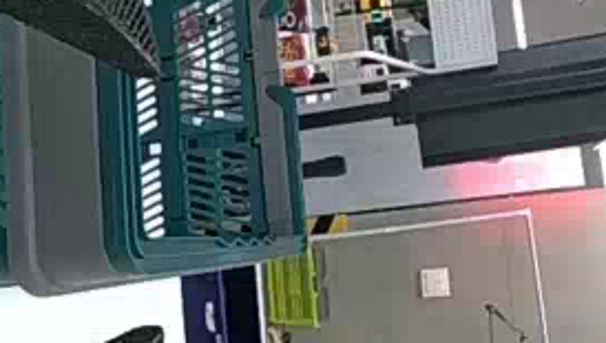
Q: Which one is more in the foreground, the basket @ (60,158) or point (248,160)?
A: the basket @ (60,158)
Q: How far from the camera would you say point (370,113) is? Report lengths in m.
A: 1.485 m
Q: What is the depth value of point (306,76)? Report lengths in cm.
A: 162.8 cm
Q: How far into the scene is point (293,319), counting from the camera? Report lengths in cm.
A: 194.9 cm
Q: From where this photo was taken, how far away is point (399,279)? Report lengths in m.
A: 2.145 m
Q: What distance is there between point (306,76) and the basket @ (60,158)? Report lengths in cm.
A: 143.4 cm
